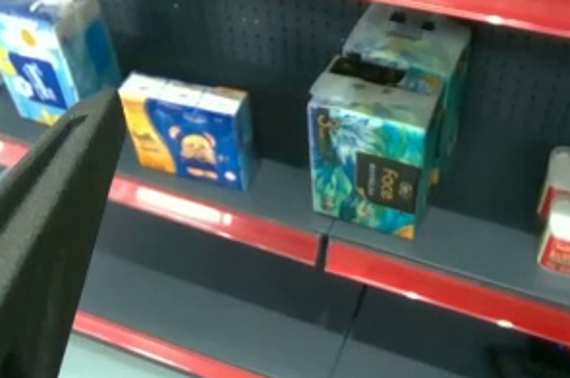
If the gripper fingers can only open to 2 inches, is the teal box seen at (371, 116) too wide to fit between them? Yes
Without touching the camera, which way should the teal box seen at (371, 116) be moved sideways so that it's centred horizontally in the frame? left
